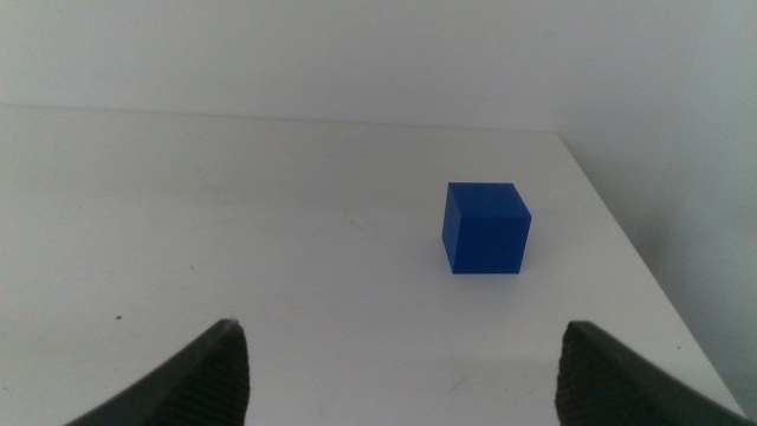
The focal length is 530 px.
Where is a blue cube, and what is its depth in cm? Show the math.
Position in the image: (487, 217)
Edge pixels: (486, 184), (486, 272)
Size in pixels = 272 - 184 = 88 px
Physical size ≈ 6.8 cm
Distance = focal length * physical size / size in pixels = 530 * 6.8 / 88 = 41.0 cm
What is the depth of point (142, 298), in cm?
35.6
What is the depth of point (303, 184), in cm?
50.4
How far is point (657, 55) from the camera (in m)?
0.609
